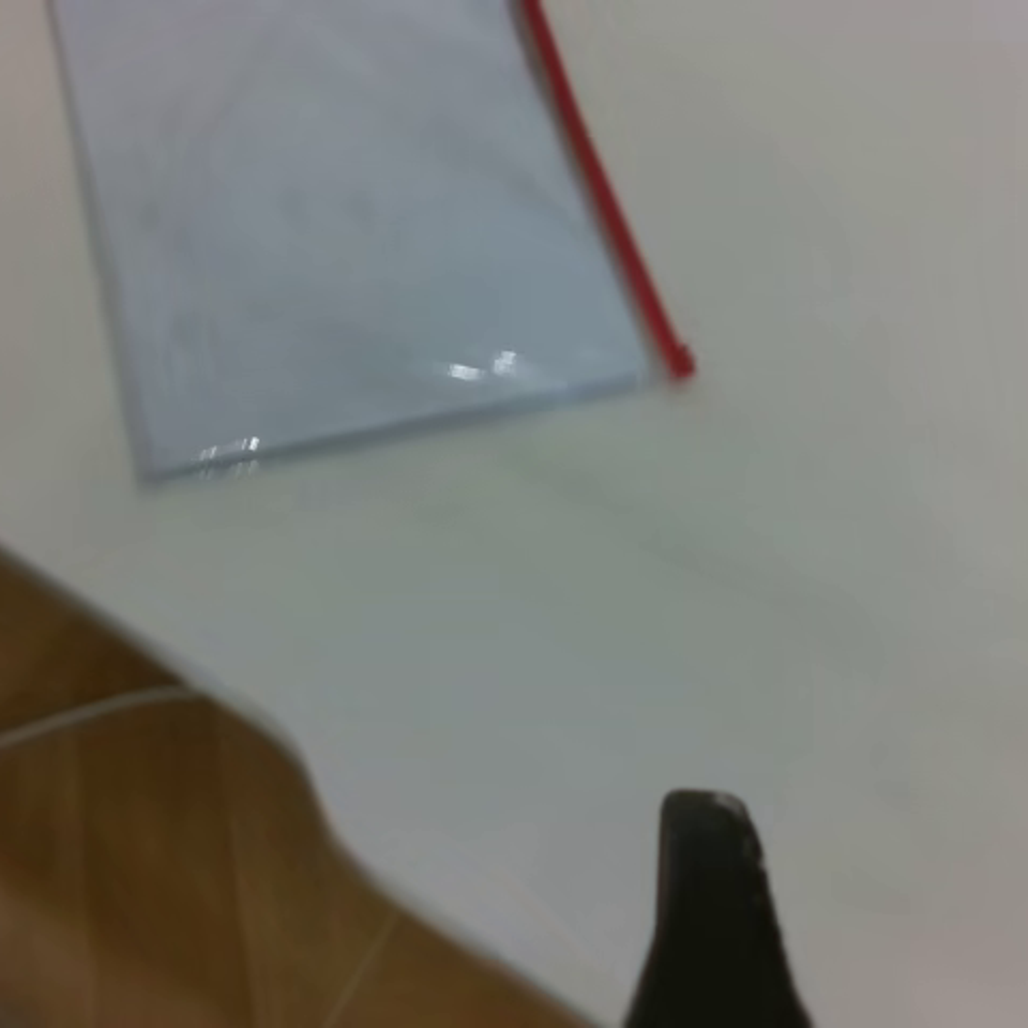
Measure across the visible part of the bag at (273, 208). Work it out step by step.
True size ≈ 23.3 cm
Edges: (94, 243), (593, 147)
Size in pixels = √((593 - 94)² + (243 - 147)²) = 508 px
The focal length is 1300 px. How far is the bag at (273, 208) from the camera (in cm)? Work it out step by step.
Depth = focal length × true size / size in pixels = 1300 × 23.3 / 508 = 59.6 cm
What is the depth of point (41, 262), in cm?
56.4
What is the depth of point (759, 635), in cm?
51.2
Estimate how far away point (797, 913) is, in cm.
46.3
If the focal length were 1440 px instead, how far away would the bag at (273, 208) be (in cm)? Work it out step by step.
Depth = focal length × true size / size in pixels = 1440 × 23.3 / 508 = 66.0 cm
